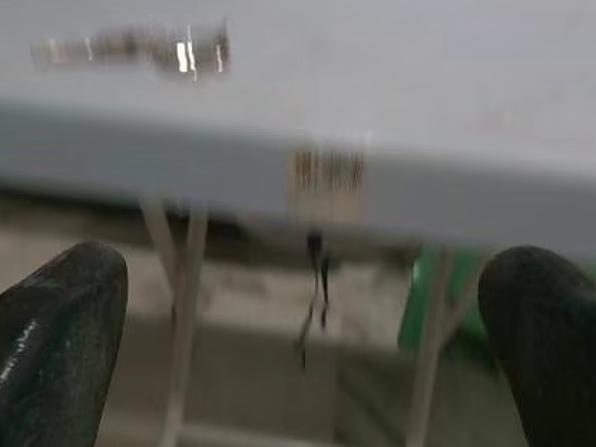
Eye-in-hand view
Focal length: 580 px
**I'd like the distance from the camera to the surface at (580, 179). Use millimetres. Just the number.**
233

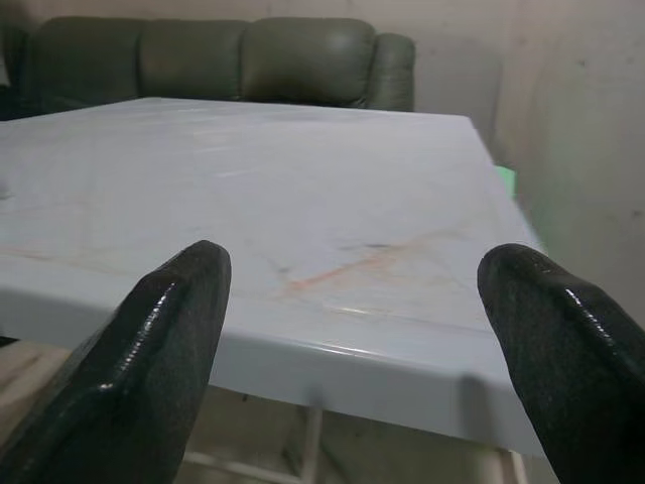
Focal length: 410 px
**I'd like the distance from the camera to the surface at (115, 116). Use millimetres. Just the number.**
754

